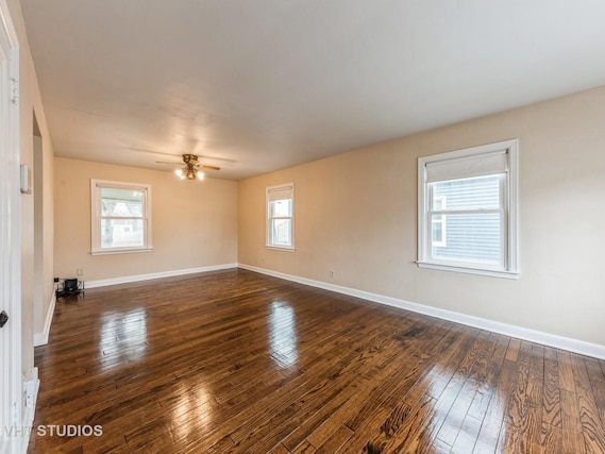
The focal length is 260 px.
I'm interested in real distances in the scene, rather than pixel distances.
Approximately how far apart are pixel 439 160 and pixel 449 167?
0.52ft

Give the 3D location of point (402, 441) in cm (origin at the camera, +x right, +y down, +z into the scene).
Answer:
(59, 128, 158)

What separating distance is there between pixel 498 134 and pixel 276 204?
13.7 feet

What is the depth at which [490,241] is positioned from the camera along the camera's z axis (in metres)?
3.23

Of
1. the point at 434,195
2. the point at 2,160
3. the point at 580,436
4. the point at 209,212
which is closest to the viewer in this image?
the point at 2,160

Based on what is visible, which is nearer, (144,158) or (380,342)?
(380,342)

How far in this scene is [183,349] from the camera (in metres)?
2.57

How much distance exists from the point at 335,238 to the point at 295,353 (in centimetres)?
259

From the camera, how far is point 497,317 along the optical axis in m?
3.14

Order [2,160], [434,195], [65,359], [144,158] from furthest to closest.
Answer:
[144,158], [434,195], [65,359], [2,160]

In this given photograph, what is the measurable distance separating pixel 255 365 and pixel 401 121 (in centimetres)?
319

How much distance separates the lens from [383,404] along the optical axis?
188 cm

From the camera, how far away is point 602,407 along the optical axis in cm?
192

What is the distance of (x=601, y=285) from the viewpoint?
2593 mm

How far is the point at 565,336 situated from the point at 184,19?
4.32m

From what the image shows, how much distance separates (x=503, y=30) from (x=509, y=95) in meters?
1.12

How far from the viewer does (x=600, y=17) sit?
173cm

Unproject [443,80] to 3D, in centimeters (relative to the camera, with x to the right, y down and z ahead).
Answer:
(125, -131, 238)

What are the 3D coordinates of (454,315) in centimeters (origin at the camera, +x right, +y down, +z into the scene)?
(195, 114, 345)

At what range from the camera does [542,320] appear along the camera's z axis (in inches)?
113

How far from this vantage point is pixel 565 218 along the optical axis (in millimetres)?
2747

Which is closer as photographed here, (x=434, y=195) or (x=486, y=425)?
(x=486, y=425)

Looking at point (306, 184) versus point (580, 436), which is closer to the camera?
point (580, 436)
